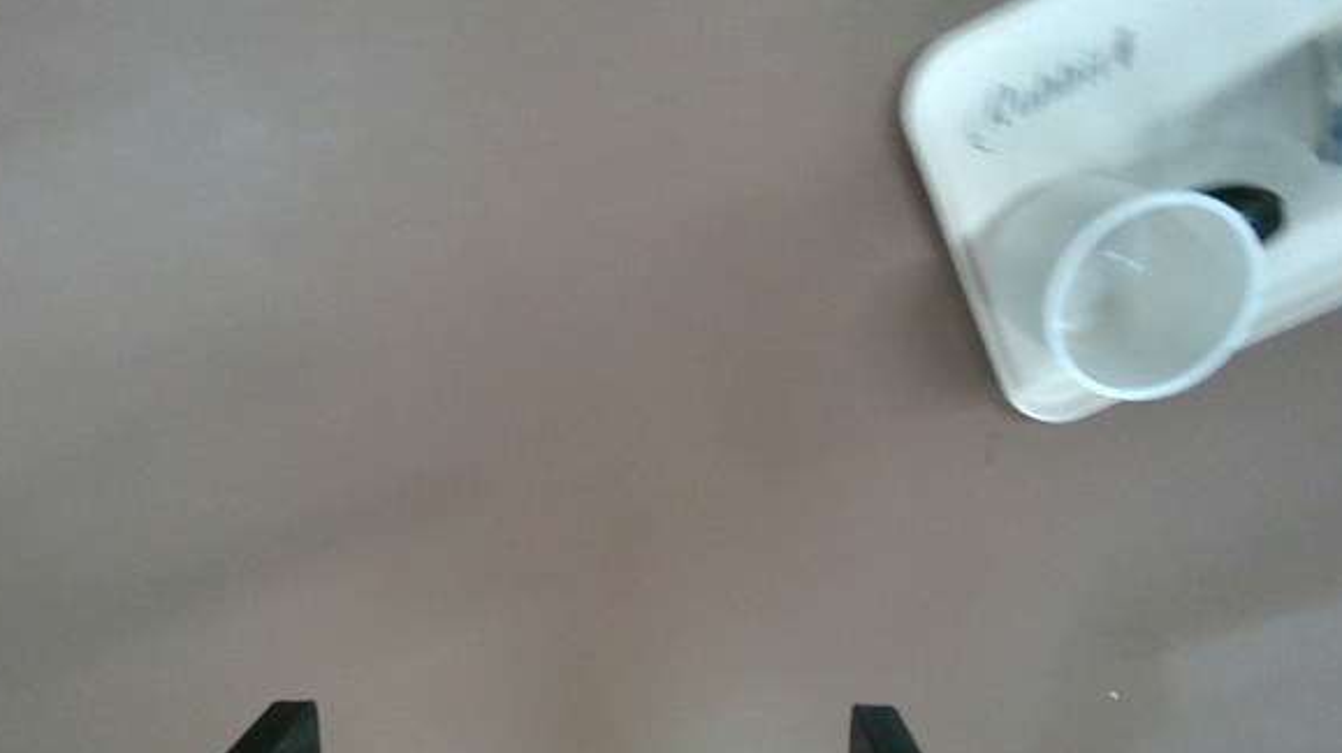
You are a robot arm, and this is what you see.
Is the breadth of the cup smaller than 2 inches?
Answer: no
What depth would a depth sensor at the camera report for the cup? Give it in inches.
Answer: 18.5
